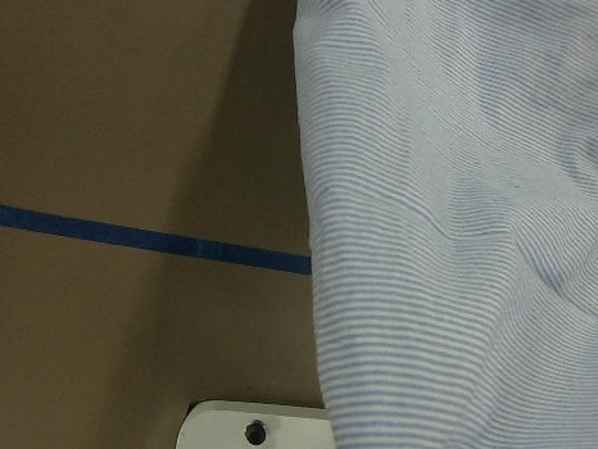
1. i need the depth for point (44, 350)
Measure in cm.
31 cm or so.
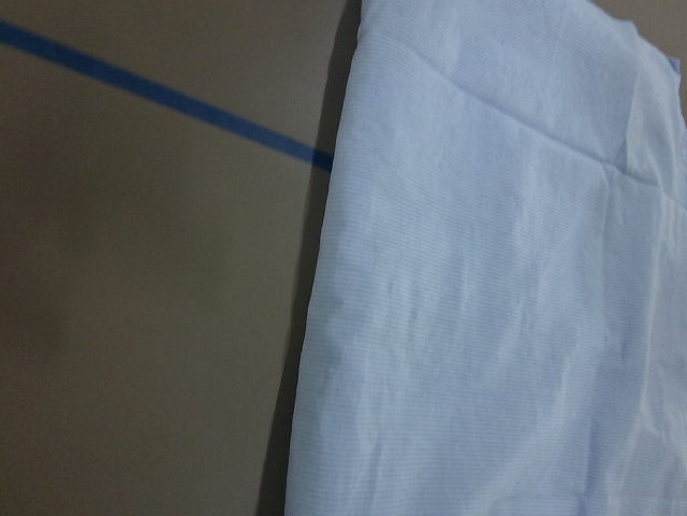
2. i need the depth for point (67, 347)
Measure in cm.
21 cm or so.
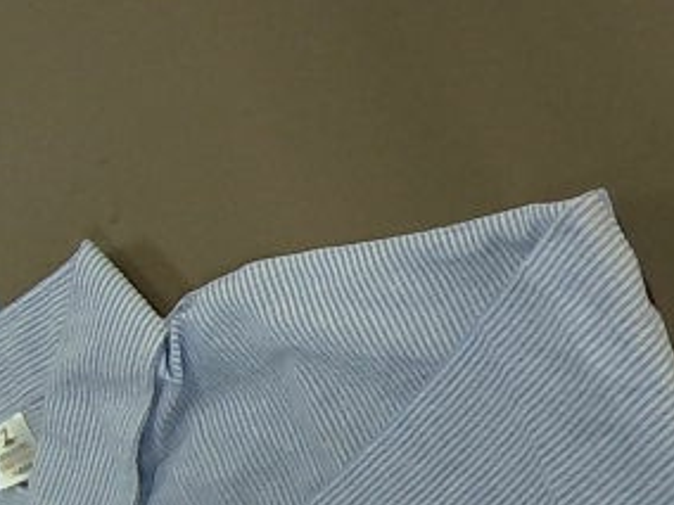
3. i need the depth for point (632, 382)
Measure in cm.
30 cm or so.
